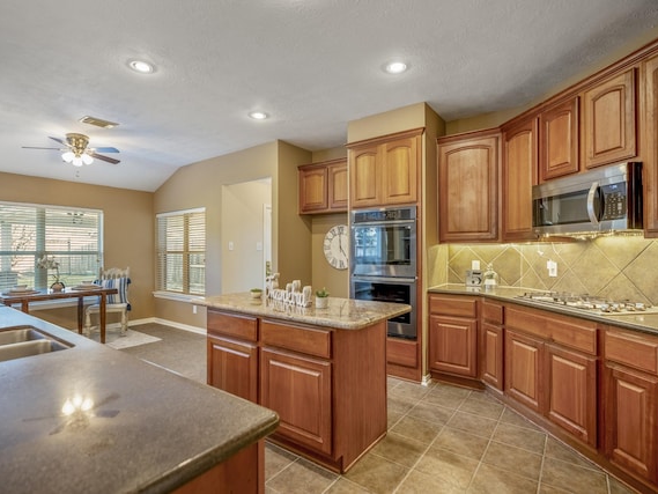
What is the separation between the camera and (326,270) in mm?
4754

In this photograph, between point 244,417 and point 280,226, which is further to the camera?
point 280,226

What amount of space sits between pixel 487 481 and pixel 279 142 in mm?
4010

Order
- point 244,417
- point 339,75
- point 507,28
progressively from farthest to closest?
1. point 339,75
2. point 507,28
3. point 244,417

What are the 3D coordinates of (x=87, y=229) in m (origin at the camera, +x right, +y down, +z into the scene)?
(-4.01, -0.29, 5.73)

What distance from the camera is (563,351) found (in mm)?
2256

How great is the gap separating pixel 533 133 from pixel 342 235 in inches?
94.6

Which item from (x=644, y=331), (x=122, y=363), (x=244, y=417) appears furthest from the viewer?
(x=644, y=331)

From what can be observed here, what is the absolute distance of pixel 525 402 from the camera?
2604mm

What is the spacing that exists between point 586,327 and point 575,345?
0.15 m

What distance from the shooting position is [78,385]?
0.99 m

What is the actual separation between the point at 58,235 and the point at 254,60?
4.83 meters

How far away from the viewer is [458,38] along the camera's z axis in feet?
7.69

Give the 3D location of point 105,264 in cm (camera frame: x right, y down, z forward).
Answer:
(-377, 29, 583)

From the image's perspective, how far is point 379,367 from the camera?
2.33 meters

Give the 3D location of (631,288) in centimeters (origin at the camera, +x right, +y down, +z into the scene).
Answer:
(221, 30, 249)

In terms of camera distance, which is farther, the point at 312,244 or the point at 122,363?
the point at 312,244

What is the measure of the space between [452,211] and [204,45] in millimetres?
2608

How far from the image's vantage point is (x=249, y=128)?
4079mm

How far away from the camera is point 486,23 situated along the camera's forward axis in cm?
219

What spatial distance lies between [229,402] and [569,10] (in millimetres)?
2768

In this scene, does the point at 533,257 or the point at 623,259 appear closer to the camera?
the point at 623,259

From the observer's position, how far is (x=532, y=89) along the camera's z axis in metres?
3.08
